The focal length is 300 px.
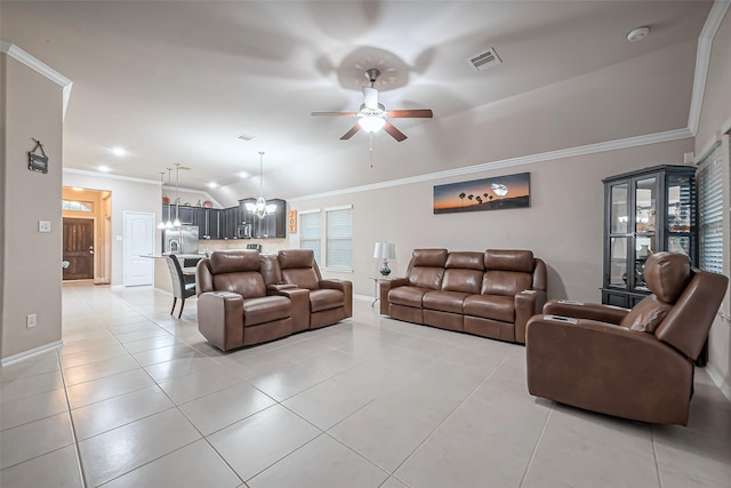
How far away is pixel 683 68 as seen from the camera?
2.83m

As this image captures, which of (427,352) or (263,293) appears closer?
(427,352)

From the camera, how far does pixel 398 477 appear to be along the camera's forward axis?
146 cm

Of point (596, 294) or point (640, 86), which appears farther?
point (596, 294)

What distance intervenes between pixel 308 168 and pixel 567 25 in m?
5.18

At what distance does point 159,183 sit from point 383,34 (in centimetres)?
852

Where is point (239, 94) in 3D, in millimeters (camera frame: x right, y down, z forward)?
(-1540, -1826, 3613)

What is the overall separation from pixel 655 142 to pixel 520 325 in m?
2.70

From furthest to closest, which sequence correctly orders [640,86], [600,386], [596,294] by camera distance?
[596,294]
[640,86]
[600,386]

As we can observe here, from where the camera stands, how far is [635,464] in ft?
5.13

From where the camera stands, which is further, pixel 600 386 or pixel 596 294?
pixel 596 294

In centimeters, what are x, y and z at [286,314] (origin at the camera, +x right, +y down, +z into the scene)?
(-96, 86, 358)

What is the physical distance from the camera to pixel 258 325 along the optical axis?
3338 millimetres

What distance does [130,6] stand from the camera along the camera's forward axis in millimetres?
2291

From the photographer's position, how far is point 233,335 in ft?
10.2

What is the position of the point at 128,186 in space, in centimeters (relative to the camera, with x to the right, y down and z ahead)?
(-642, -155, 802)

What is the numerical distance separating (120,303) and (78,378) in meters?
4.02

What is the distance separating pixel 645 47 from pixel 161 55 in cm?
458

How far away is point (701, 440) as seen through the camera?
5.74 feet

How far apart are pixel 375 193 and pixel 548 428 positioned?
510cm

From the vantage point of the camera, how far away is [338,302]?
4.27 metres

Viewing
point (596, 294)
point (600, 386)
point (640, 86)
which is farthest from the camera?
point (596, 294)

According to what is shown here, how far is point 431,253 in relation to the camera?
4.96m
